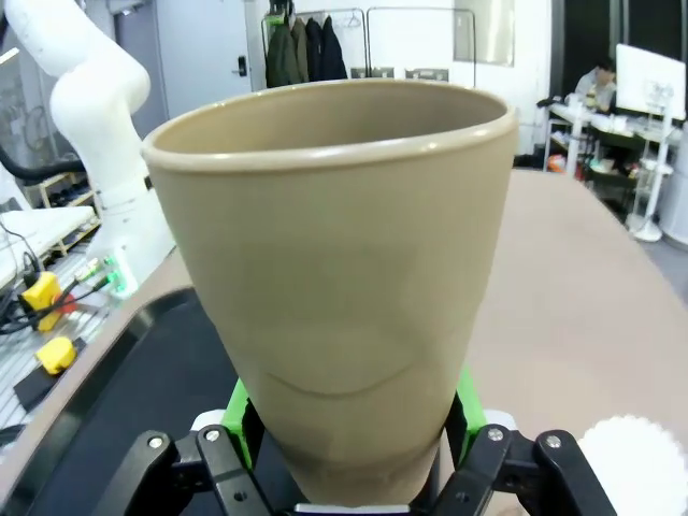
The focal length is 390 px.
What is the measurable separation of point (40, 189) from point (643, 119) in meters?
4.335

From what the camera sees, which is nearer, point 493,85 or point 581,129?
point 581,129

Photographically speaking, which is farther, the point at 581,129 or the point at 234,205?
the point at 581,129

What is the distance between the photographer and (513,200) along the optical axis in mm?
519

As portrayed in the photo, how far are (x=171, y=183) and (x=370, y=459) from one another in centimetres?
9.3

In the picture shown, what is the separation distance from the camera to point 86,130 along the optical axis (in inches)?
16.83

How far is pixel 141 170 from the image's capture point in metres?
0.545

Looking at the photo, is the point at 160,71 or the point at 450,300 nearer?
the point at 450,300

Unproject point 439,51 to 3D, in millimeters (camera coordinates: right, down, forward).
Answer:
(898, -2126, 3249)

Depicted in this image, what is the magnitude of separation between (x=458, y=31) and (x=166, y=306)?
3836mm

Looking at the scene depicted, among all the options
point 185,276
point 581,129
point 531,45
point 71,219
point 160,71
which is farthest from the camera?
point 160,71

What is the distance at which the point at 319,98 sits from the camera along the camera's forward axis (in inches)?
4.44

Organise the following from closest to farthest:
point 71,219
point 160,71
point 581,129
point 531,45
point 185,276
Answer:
1. point 185,276
2. point 71,219
3. point 581,129
4. point 531,45
5. point 160,71

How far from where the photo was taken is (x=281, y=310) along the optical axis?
0.231ft

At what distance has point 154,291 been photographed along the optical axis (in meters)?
0.371

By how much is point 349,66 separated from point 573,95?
208.4 centimetres

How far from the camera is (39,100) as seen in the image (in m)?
2.246

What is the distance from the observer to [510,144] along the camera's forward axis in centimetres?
6.7

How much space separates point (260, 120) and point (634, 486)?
0.908 ft

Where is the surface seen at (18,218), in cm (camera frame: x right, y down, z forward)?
(-92.2, -15.2, 81.3)

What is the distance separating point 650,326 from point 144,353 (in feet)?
1.490

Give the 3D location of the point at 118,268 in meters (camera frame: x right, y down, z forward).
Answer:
(-0.380, -0.007, 0.577)

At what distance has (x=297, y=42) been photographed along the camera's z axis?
3.124 metres
